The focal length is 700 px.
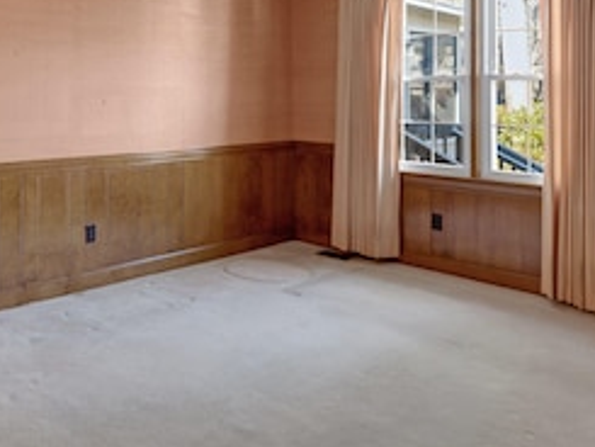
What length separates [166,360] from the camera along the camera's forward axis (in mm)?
3479

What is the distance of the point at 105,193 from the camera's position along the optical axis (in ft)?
15.1

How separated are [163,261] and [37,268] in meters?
1.04

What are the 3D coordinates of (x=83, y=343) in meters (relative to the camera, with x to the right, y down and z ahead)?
(-1.12, 0.61, 3.62)

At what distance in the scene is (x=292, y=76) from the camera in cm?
604

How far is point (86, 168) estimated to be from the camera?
445 cm

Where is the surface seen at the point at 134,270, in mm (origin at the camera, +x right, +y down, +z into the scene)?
(-1150, 316, 4855)

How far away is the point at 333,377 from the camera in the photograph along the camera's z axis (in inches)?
135

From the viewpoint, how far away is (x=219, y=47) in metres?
5.34

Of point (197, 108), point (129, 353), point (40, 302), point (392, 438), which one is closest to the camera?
point (392, 438)

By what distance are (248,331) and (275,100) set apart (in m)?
2.59

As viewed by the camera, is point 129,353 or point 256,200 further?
point 256,200

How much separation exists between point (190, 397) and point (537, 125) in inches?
119

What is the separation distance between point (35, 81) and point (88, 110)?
454mm

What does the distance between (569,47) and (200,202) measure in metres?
2.70

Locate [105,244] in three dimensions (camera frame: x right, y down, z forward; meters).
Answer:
(-1.31, 0.13, 4.66)

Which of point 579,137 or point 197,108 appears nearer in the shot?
point 579,137

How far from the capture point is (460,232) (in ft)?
17.2

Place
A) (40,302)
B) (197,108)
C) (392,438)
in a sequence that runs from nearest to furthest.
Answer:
(392,438), (40,302), (197,108)

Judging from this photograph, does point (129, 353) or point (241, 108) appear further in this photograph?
point (241, 108)

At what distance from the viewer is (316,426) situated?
2.95m

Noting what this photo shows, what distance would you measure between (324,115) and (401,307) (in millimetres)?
2000

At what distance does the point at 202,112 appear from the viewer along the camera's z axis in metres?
5.31
